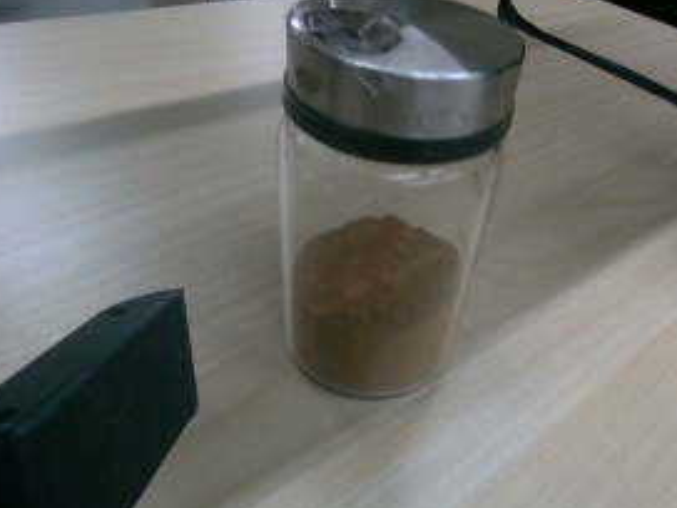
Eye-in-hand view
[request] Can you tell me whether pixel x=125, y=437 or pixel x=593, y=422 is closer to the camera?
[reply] pixel x=125, y=437
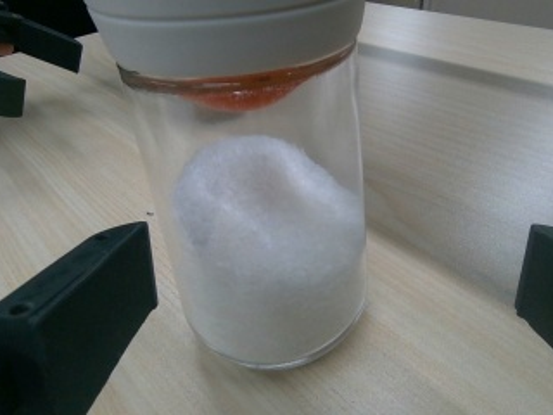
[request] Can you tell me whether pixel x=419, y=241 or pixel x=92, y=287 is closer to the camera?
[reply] pixel x=92, y=287
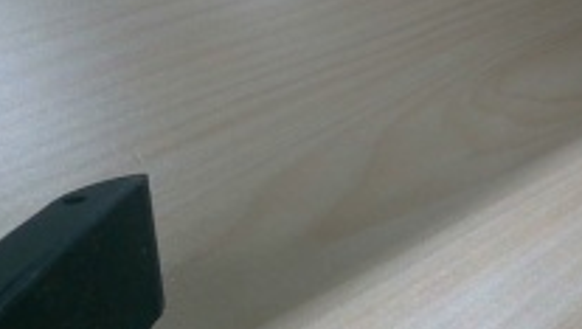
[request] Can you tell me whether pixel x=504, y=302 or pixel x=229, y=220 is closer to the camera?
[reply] pixel x=504, y=302
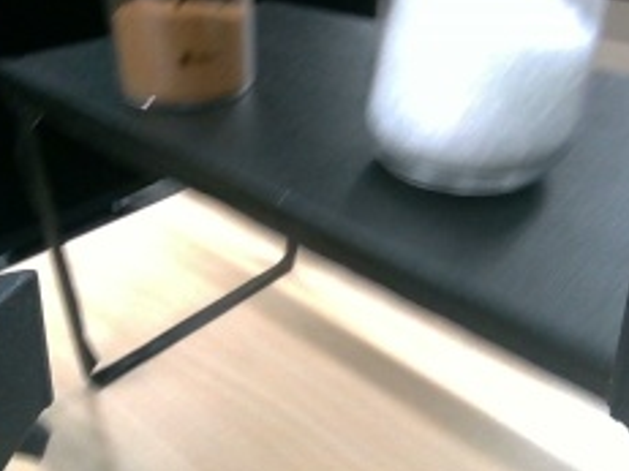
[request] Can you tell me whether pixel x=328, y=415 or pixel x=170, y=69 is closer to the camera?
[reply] pixel x=170, y=69
